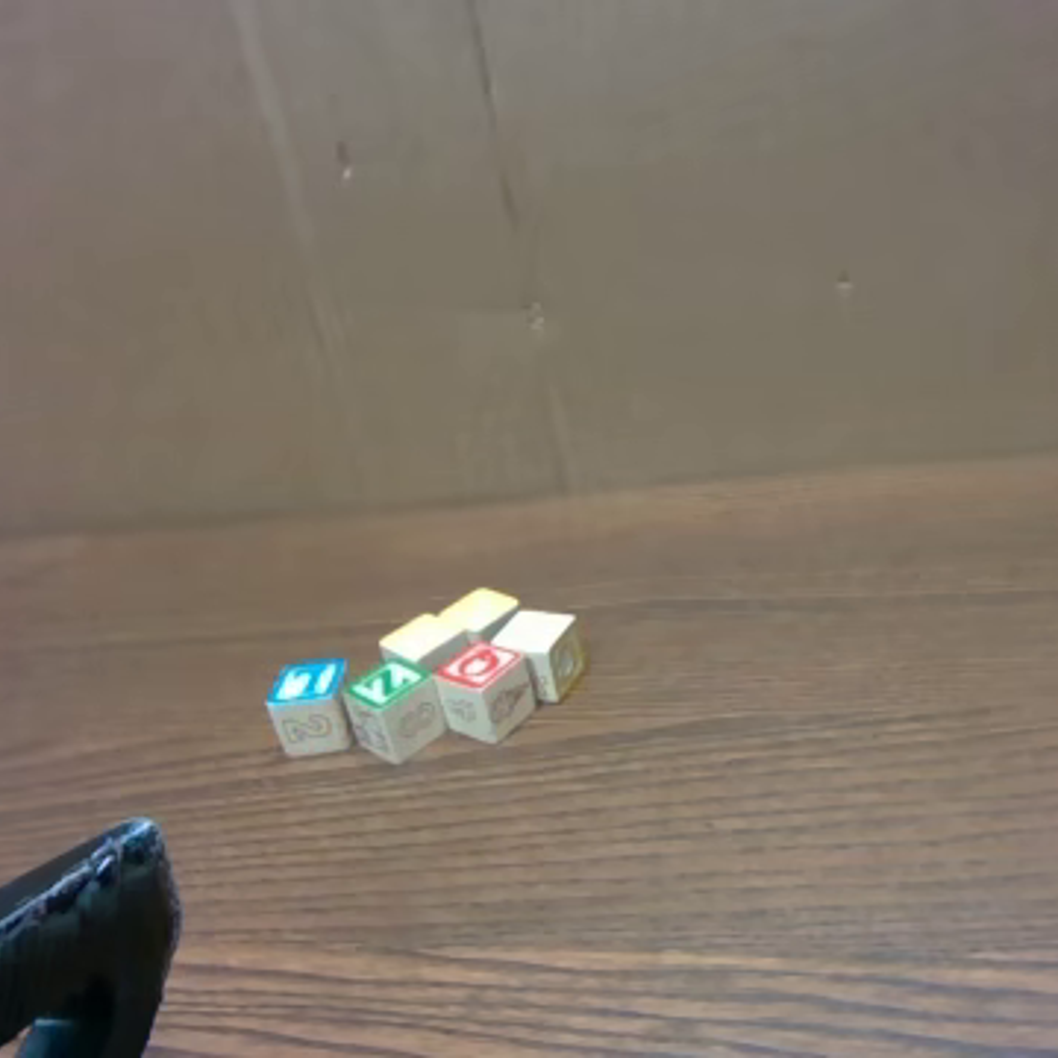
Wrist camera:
What's the z-distance of the pale block @ (x=483, y=680) from the camera? Reply in plain English.
=> The picture puts the pale block @ (x=483, y=680) at a depth of 41.0cm.
How wide should I open the fingers to get around the pale block @ (x=483, y=680)? Reply in plain English.
=> From the image, the width of the pale block @ (x=483, y=680) is estimated at 4.2cm.
